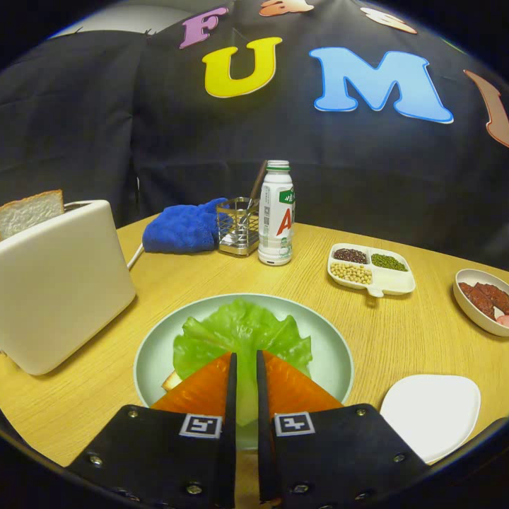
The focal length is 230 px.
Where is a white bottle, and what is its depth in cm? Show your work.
Location: (278, 193)
Edges: (258, 212), (294, 213)
Size in pixels = √((294 − 258)² + (213 − 212)²) = 36 px
Actual size ≈ 5.9 cm
Distance = focal length × actual size / size in pixels = 230 × 5.9 / 36 = 37.7 cm
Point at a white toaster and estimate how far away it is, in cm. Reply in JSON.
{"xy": [58, 302], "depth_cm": 17.3}
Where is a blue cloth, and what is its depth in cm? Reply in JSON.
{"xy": [183, 232], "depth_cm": 43.3}
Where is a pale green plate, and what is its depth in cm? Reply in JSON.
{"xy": [331, 366], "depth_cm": 19.1}
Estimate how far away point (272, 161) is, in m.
0.344
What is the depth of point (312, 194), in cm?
57.9
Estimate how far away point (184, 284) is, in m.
0.351
